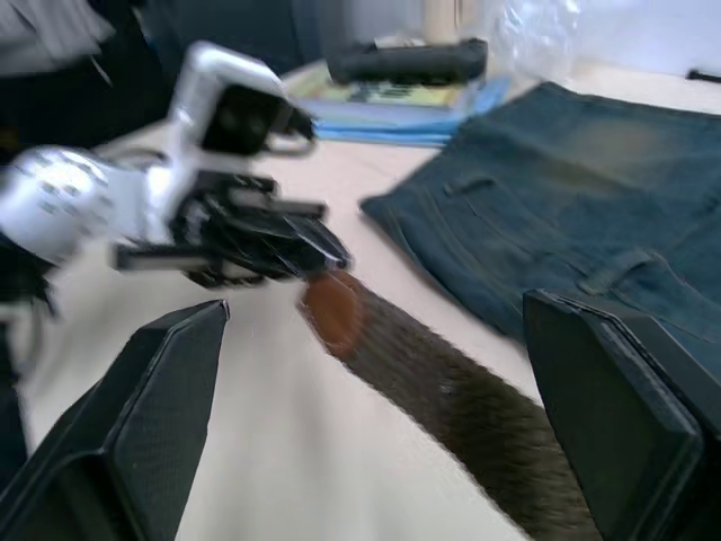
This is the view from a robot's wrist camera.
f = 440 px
Along the camera's viewing axis, the point at (590,97) is 51 centimeters out.
From the look of it, the point at (363,107) is 57 centimeters from the camera.
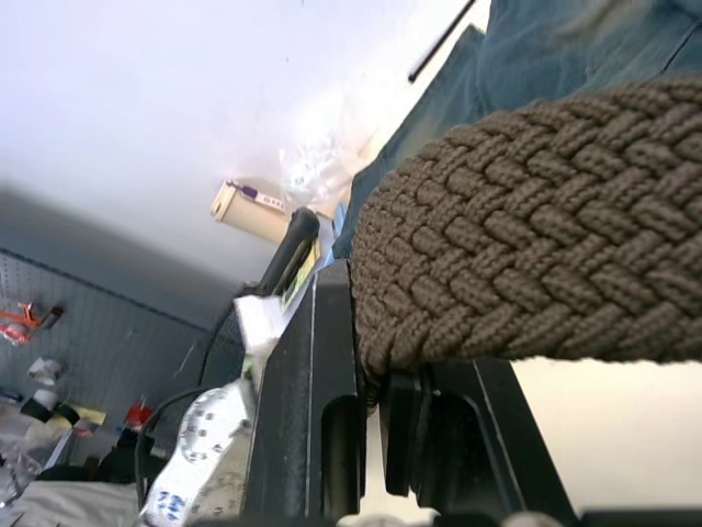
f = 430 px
Along the camera's viewing axis, the point at (399,230) is 7 centimeters out.
From the look of it, the point at (484,110) is 37 centimeters from the camera.
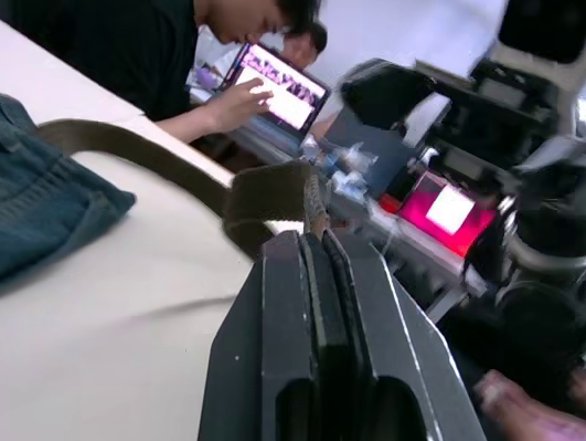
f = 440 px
Along the camera's viewing axis, the point at (412,88) is 22 centimeters out.
From the look of it, the point at (42,150) is 34 centimeters from the camera.
